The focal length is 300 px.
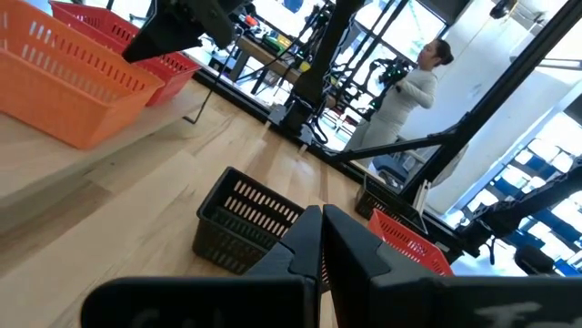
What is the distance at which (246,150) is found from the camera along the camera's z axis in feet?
1.83

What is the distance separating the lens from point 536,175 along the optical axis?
3542mm

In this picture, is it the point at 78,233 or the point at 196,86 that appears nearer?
the point at 78,233

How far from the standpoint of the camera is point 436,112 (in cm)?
371.0

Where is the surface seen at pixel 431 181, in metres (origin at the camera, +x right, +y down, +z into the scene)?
(0.365, 0.039, 0.777)

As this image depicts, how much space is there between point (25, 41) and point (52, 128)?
0.13 m

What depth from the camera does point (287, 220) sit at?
380mm

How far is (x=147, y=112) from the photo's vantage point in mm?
372

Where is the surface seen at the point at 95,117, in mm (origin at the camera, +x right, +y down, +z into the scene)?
(-166, -41, 245)

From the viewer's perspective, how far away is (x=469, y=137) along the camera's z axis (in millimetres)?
720

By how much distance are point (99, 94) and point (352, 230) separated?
14.28 inches

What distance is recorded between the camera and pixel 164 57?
45.0cm

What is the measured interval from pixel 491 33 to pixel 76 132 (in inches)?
168.61

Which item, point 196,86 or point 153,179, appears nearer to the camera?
point 153,179

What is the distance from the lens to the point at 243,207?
0.38m

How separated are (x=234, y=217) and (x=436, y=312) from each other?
34.9 centimetres

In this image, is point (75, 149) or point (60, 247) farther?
point (75, 149)
